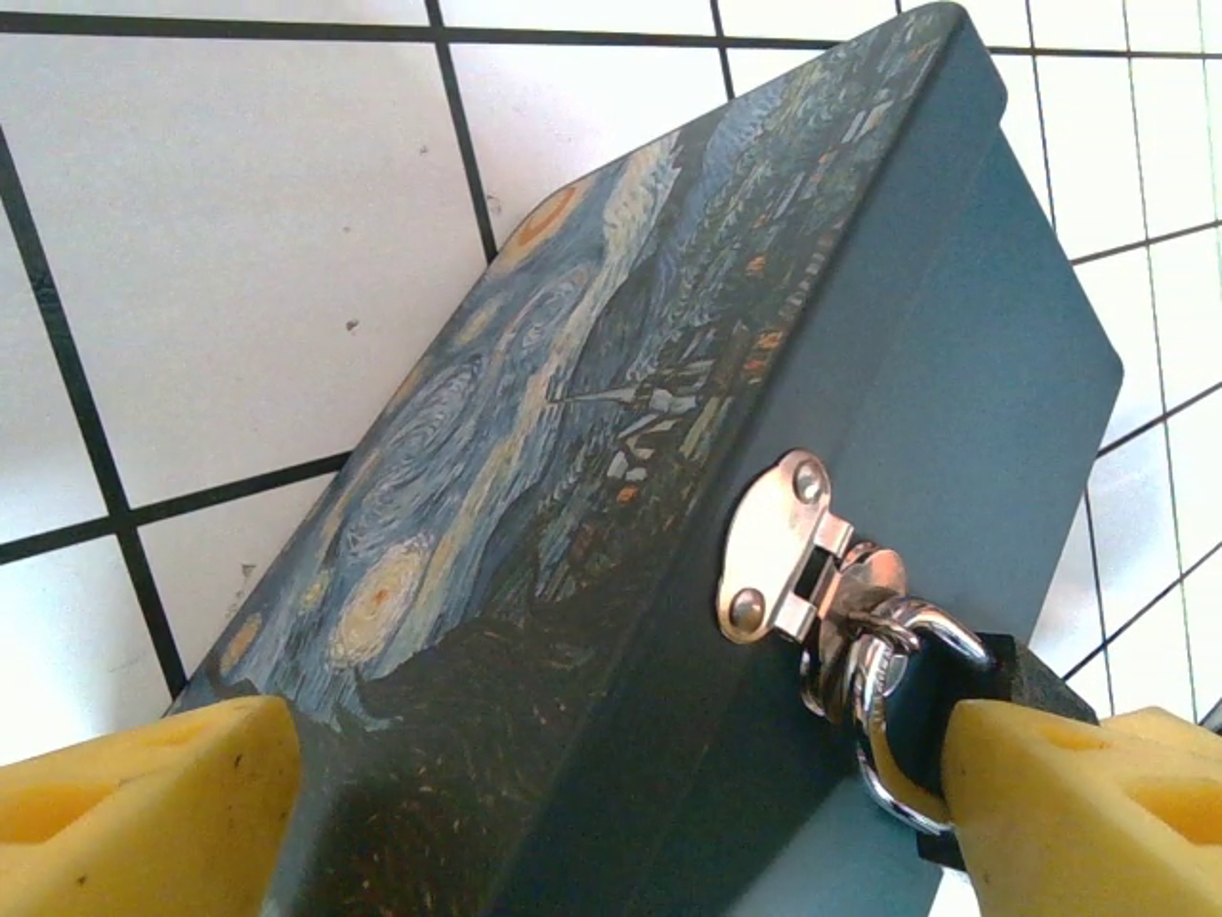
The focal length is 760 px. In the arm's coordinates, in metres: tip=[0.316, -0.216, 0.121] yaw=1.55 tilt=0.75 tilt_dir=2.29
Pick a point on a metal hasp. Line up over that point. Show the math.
Metal hasp: at (779, 547)
Where the gripper would land: (618, 738)
Error right in the picture ~ 0.008 m
Error up in the picture ~ 0.025 m
Picture right, in the arm's axes = (cos(yaw), sin(yaw)) = (cos(1.55), sin(1.55)) = (0.021, 1.000)
Picture up, in the arm's axes = (-sin(yaw), cos(yaw)) = (-1.000, 0.021)
Move = error right * picture right + error up * picture up = 0.008 * (0.021, 1.000) + 0.025 * (-1.000, 0.021) = (-0.025, 0.009) m
New position = tip + move = (0.316, -0.216) + (-0.025, 0.009) = (0.291, -0.207) m
Distance to move = sqrt((-0.025)**2 + 0.009**2) = 0.027 m
Already lined up (within 0.02 m)? 0.027 >= 0.02, so no
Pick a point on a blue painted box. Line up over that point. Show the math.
Blue painted box: at (573, 478)
Where the gripper would land: (618, 738)
Error right in the picture ~ -0.001 m
Error up in the picture ~ 0.033 m
Picture right, in the arm's axes = (cos(yaw), sin(yaw)) = (cos(1.55), sin(1.55)) = (0.021, 1.000)
Picture up, in the arm's axes = (-sin(yaw), cos(yaw)) = (-1.000, 0.021)
Move = error right * picture right + error up * picture up = -0.001 * (0.021, 1.000) + 0.033 * (-1.000, 0.021) = (-0.033, 0.000) m
New position = tip + move = (0.316, -0.216) + (-0.033, 0.000) = (0.283, -0.216) m
Distance to move = sqrt((-0.033)**2 + 0.000**2) = 0.033 m
Already lined up (within 0.02 m)? 0.033 >= 0.02, so no
